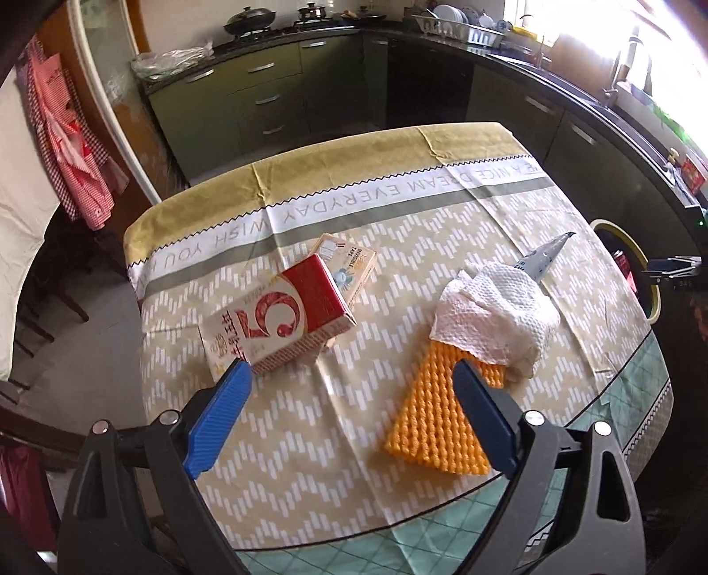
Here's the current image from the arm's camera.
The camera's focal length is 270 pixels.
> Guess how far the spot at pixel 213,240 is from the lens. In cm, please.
~28.8 cm
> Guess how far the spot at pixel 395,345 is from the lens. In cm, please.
~22.0 cm
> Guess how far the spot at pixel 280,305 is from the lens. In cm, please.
~18.5 cm
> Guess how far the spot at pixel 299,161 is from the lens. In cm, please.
~32.2 cm
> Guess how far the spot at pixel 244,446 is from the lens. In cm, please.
~17.9 cm
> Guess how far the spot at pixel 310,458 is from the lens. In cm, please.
~17.5 cm
